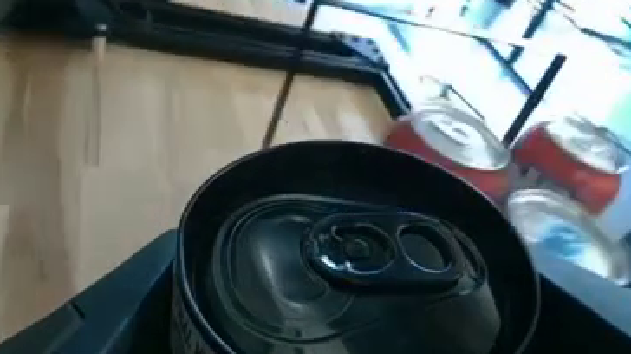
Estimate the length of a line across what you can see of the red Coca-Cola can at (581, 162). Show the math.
Physical size ≈ 5.9 cm
Endpoints: (521, 137), (621, 180)
Size in the image = √((621 - 521)² + (180 - 137)²) = 109 px
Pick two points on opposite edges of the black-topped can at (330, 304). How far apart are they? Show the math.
Physical size ≈ 5.3 cm
Endpoints: (176, 303), (538, 307)
Size in the image = √((538 - 176)² + (307 - 303)²) = 362 px
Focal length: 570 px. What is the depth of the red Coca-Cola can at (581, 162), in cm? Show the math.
Depth = focal length · physical size / size in the image = 570 · 5.9 / 109 = 30.9 cm
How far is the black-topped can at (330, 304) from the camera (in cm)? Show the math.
Depth = focal length · physical size / size in the image = 570 · 5.3 / 362 = 8.3 cm
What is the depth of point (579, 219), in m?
0.239
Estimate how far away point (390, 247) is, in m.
0.084
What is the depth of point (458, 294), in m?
0.082
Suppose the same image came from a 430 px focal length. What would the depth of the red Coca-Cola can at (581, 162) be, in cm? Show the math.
Depth = focal length · physical size / size in the image = 430 · 5.9 / 109 = 23.3 cm
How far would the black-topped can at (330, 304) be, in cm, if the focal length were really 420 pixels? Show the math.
Depth = focal length · physical size / size in the image = 420 · 5.3 / 362 = 6.1 cm
